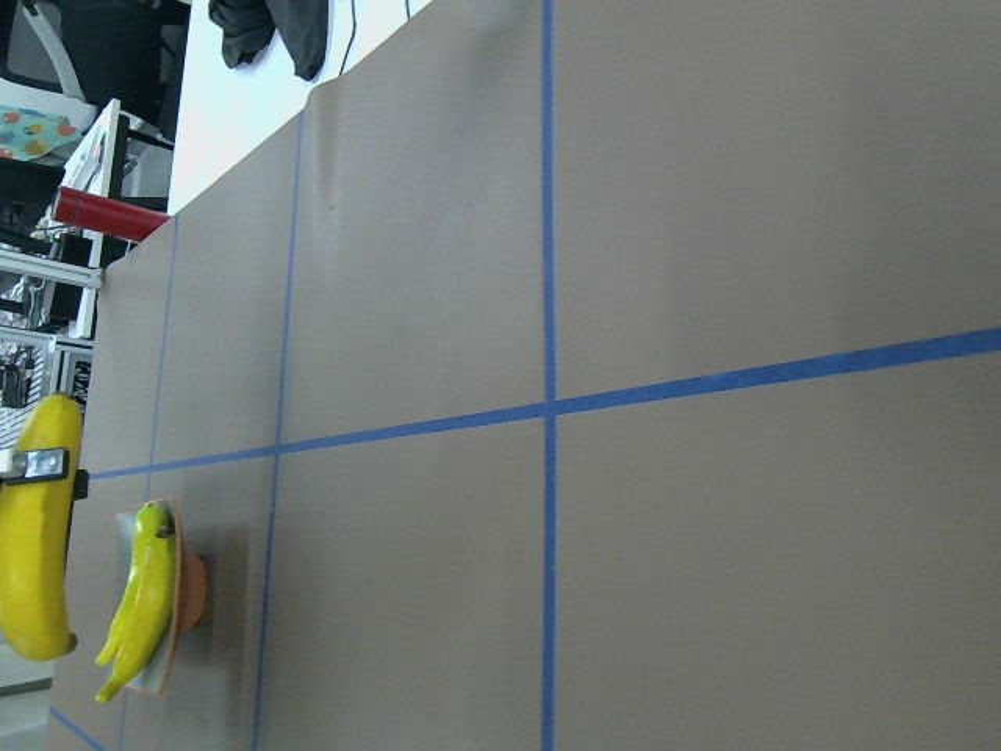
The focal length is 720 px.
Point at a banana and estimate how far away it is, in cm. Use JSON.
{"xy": [144, 625], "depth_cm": 73.7}
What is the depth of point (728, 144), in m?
0.429
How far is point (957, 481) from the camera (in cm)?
31.9
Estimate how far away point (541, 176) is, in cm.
54.9
